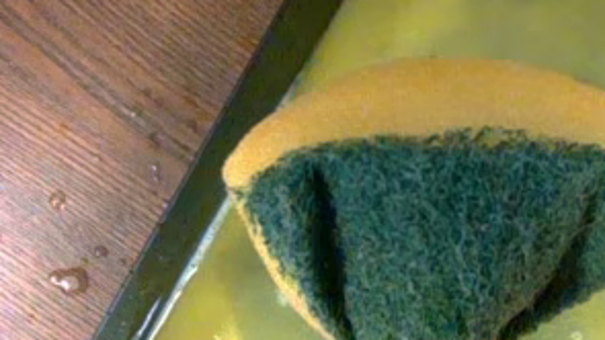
Query: Please determine how far apart the spot at pixel (115,140) and the spot at pixel (206,187) are. In cm, please. Use a full sentence.
Result: The 3D distance between the spot at pixel (115,140) and the spot at pixel (206,187) comes to 4.3 centimeters.
Query: Checking: how far is the spot at pixel (177,173) from my camera right now? In cm, please. Use a full sentence.
Result: The camera's distance to the spot at pixel (177,173) comes out to 24.8 centimeters.
Query: Estimate depth: the spot at pixel (113,220). In cm, please. Use a full sentence.
Result: The camera's distance to the spot at pixel (113,220) comes out to 25.3 centimeters.
Query: What depth would a depth sensor at the camera report for the spot at pixel (193,132)? In cm, please. Use a full sentence.
Result: The camera sees the spot at pixel (193,132) at a depth of 24.5 centimeters.
